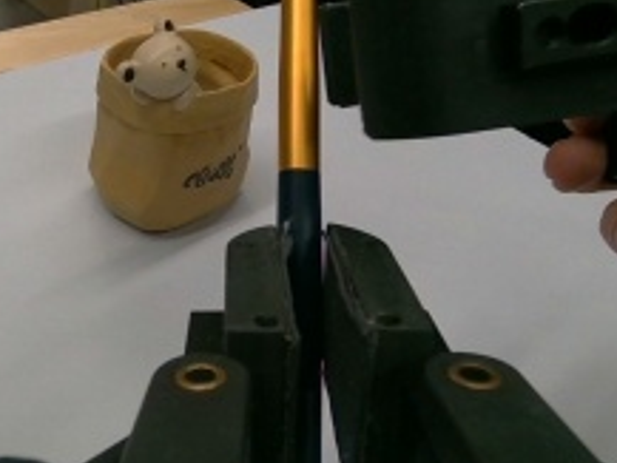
depth of the makeup brush at x=297, y=61
(in centimeters) Round it. Around 9 centimeters
How do the spot at x=180, y=117 and the spot at x=479, y=313 compare, which is closer to the camera? The spot at x=180, y=117
Please tell me the depth of the spot at x=487, y=154 as seen from the camera. (in centimeters) Round it. Around 42 centimeters
